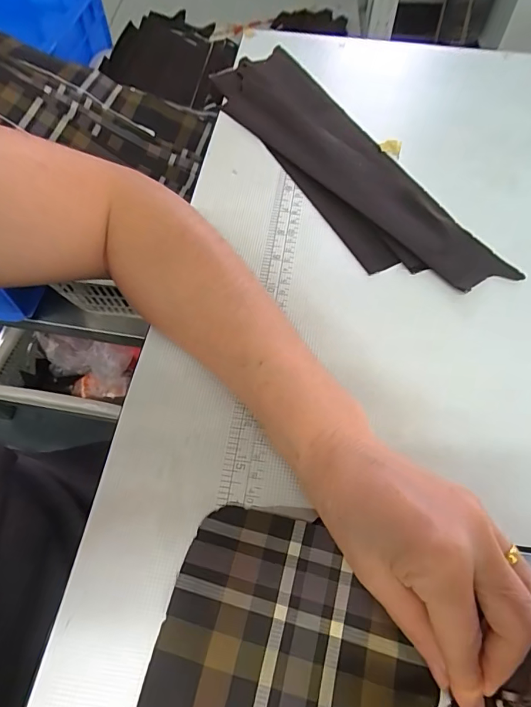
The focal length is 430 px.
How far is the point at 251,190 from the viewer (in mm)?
355

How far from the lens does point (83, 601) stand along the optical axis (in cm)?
20.4

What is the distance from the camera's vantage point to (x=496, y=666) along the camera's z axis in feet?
0.561

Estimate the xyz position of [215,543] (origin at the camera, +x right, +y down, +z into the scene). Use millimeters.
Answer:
(-26, 98, 219)

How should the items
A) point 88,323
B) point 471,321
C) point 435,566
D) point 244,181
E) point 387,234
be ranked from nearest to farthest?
point 435,566 < point 471,321 < point 387,234 < point 244,181 < point 88,323

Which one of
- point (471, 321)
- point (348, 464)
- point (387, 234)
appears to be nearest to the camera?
point (348, 464)

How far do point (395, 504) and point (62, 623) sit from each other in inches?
6.52

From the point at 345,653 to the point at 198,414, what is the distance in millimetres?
143

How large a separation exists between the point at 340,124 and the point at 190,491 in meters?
0.350

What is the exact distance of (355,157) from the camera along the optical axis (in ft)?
1.212

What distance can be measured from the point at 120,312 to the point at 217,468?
390 millimetres

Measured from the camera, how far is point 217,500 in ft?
0.753

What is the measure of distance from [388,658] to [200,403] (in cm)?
16.2

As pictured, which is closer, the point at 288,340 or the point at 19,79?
the point at 288,340

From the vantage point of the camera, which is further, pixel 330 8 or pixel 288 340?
pixel 330 8

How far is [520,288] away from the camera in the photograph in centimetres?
30.7

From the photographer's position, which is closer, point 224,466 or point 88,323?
point 224,466

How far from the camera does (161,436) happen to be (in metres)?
0.251

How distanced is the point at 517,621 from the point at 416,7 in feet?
8.842

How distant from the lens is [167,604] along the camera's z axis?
0.204 meters

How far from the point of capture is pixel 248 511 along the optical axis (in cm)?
22.7

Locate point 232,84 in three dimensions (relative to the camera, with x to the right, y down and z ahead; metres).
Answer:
(-0.032, -0.267, 0.434)

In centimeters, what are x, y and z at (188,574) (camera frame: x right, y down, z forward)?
(-3.9, 11.1, 21.1)
